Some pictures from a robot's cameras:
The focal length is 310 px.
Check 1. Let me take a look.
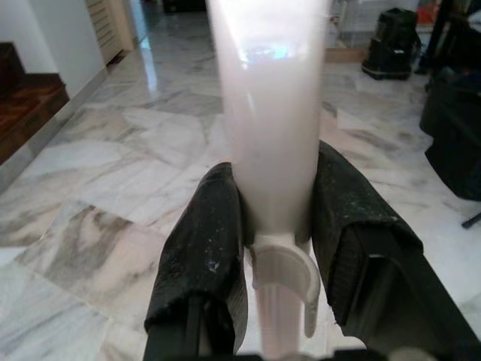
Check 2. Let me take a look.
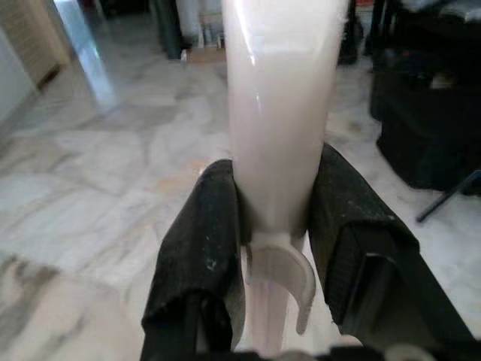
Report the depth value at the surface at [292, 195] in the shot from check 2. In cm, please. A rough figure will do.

7

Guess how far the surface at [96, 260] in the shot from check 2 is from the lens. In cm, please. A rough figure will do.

100

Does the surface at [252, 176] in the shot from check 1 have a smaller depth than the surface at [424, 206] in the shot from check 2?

yes

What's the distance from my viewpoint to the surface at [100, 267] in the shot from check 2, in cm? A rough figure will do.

98

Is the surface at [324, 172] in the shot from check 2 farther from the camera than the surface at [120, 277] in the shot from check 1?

no

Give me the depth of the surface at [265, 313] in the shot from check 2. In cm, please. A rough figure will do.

10

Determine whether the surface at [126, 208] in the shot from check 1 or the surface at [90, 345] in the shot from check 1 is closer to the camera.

surface at [90, 345] in the shot from check 1

